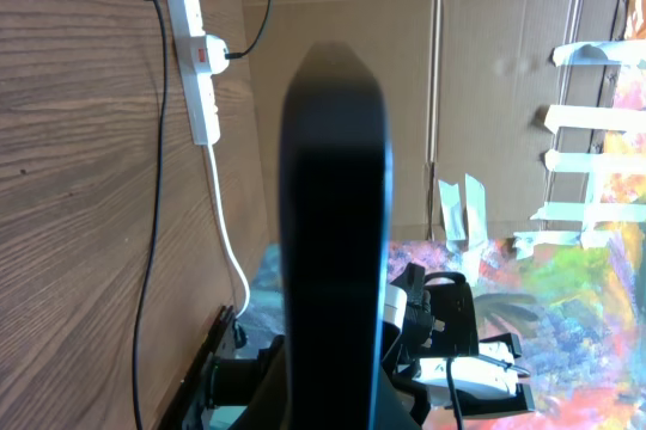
In the wrist camera image, the vertical offset of the dark slab at (335, 204) from the gripper's pointing line is 5 centimeters up.
The dark slab at (335, 204) is at a depth of 5 centimeters.
